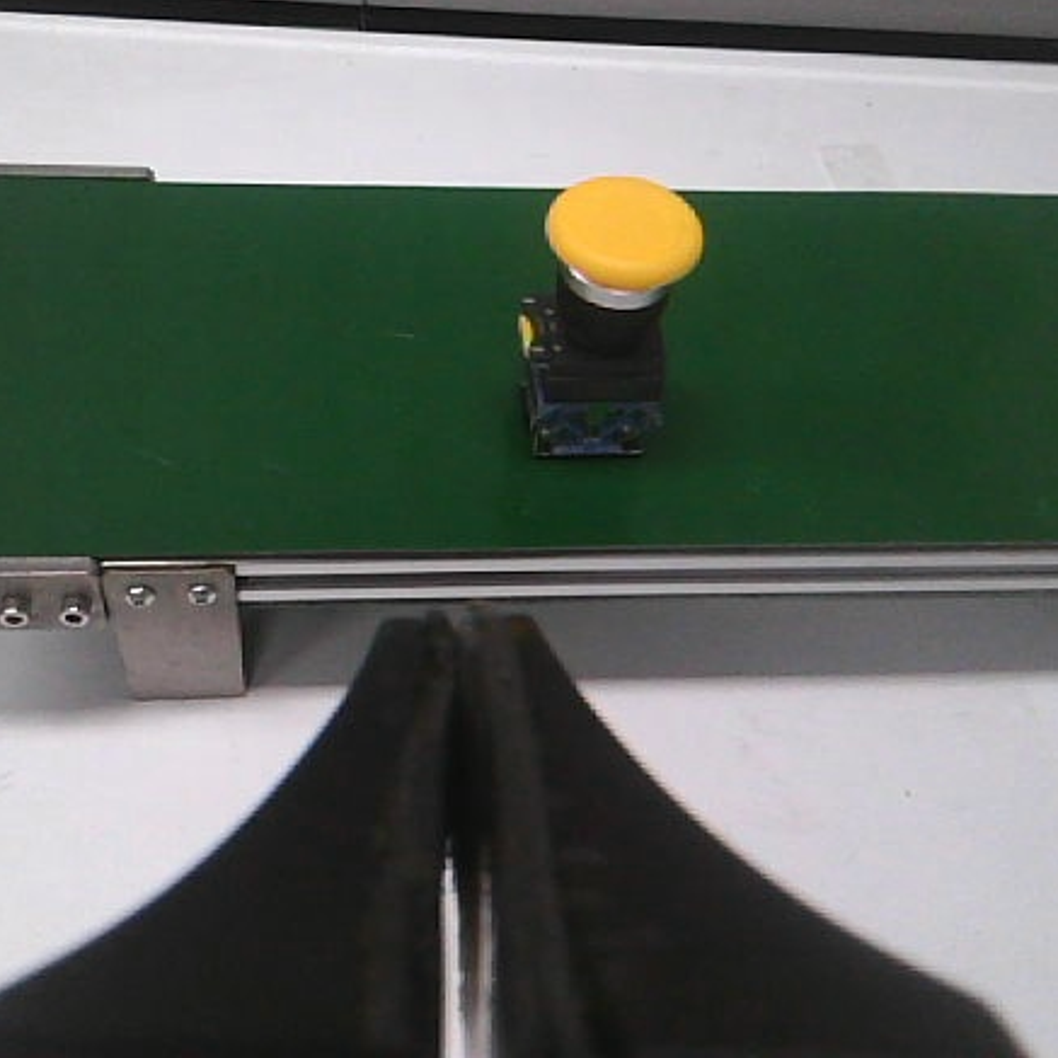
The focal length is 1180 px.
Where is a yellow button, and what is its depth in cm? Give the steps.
Location: (628, 233)
Endpoints: (548, 233), (703, 233)
Size in the image = 703 - 548 = 155 px
Actual size ≈ 3.8 cm
Depth = focal length * actual size / size in the image = 1180 * 3.8 / 155 = 28.9 cm
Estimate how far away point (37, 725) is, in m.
0.346
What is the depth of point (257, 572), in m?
0.309
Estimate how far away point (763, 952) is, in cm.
6.5
